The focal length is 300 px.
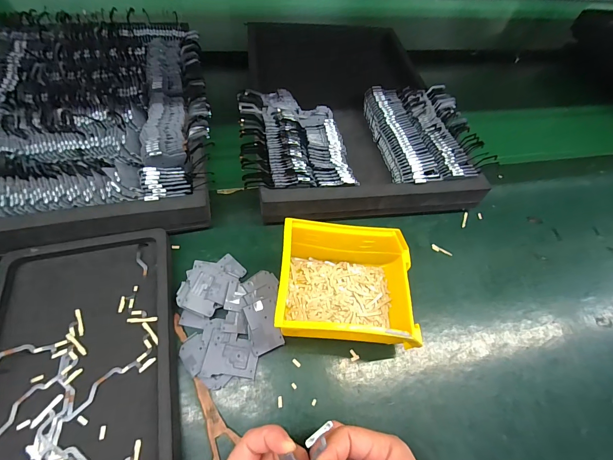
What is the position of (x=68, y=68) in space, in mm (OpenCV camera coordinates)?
(-338, -229, 424)

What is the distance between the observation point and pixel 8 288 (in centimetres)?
28.7

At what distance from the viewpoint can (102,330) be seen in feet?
0.912

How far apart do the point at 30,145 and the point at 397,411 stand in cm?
48.9

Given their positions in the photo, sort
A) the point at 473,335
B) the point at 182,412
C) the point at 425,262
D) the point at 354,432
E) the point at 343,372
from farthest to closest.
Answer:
1. the point at 425,262
2. the point at 473,335
3. the point at 343,372
4. the point at 182,412
5. the point at 354,432

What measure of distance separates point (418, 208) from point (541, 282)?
0.169 meters

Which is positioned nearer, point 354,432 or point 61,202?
point 354,432

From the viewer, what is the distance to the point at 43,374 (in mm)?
258

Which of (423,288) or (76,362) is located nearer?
(76,362)

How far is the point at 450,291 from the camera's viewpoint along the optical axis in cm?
35.3

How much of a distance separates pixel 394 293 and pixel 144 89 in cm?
43.2

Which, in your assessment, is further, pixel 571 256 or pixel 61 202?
pixel 571 256

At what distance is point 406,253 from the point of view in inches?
12.91

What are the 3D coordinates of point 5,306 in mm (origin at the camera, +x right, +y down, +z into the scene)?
(-282, 72, 280)

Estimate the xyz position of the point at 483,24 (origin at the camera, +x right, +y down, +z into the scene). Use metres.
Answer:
(0.574, -0.665, 0.970)

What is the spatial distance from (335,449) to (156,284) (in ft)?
0.706

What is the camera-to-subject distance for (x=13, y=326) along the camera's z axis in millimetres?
274

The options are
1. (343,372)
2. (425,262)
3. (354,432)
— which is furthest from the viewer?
(425,262)

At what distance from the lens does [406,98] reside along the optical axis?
0.456 m

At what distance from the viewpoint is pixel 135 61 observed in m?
0.449

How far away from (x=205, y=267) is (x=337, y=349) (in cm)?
16.0

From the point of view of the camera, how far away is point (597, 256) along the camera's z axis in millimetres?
380

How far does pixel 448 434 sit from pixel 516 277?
0.668 ft
